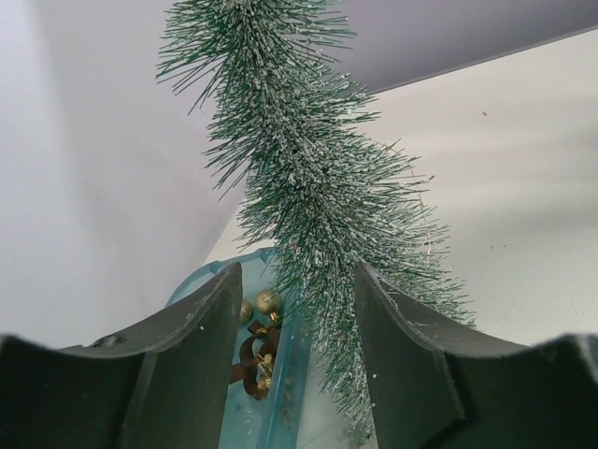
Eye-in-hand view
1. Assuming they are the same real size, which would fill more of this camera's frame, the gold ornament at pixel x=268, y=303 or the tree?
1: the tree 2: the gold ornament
1: the tree
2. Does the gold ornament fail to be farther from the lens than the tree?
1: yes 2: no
2: no
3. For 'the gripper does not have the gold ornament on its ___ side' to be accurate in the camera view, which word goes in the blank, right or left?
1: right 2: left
1: right
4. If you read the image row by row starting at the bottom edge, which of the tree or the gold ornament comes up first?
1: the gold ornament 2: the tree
1: the gold ornament
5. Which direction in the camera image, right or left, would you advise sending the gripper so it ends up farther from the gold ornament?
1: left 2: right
2: right
